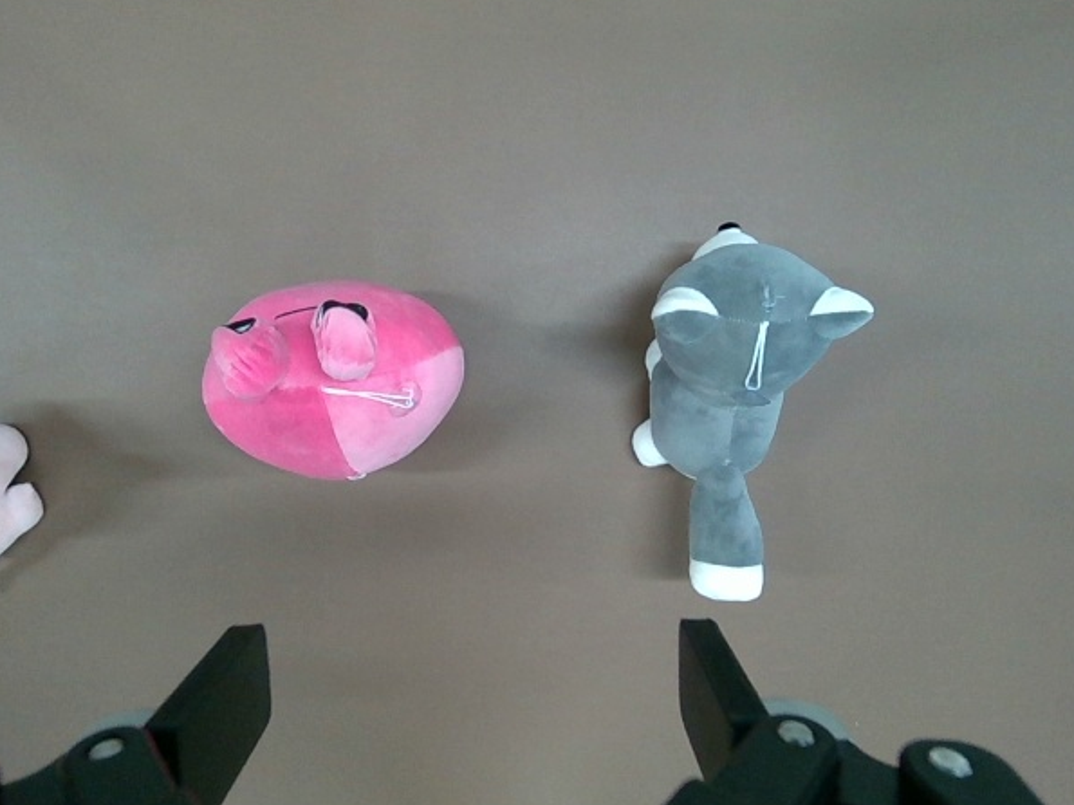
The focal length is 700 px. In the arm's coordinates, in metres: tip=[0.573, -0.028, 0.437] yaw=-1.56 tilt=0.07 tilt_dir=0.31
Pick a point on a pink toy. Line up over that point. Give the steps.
Pink toy: at (338, 405)
Where the gripper would land: (513, 422)
Offset right in the image ≈ -0.110 m
Offset up in the image ≈ 0.030 m
Image right, in the arm's axes = (cos(yaw), sin(yaw)) = (cos(-1.56), sin(-1.56)) = (0.011, -1.000)
Image up, in the arm's axes = (-sin(yaw), cos(yaw)) = (1.000, 0.011)
Move = offset right * image right + offset up * image up = -0.110 * (0.011, -1.000) + 0.030 * (1.000, 0.011) = (0.029, 0.110) m
Target = tip + move = (0.573, -0.028) + (0.029, 0.110) = (0.602, 0.082) m
Length of the move = sqrt(0.029^2 + 0.110^2) = 0.114 m
Lined up already (within 0.02 m)? 0.114 >= 0.02, so no
